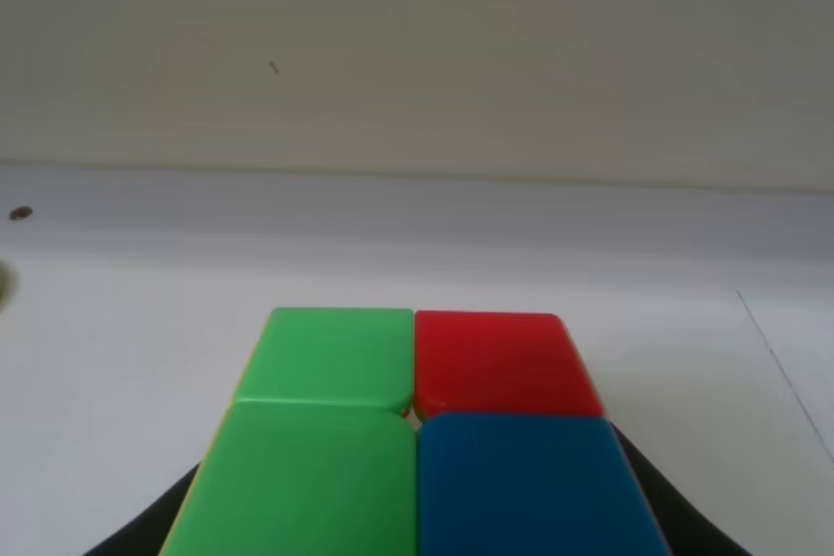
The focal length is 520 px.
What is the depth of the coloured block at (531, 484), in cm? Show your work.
Physical size ≈ 2.5 cm
Opposite edges: (418, 484), (635, 484)
Size in pixels = 635 − 418 = 217 px
Depth = focal length × physical size ÷ size in pixels = 520 × 2.5 ÷ 217 = 6.0 cm
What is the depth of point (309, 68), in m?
0.195
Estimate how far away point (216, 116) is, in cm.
21.2
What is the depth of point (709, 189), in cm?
21.9
